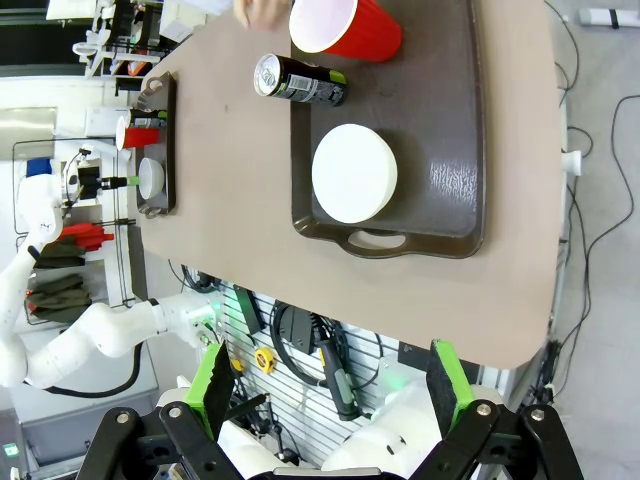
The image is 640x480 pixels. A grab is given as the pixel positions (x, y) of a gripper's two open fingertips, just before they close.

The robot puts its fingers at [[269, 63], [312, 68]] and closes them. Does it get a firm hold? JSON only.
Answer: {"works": true}

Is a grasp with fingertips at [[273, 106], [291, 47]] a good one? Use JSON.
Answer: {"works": true}

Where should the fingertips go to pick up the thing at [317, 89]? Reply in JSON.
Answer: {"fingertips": [[278, 105], [293, 50]]}

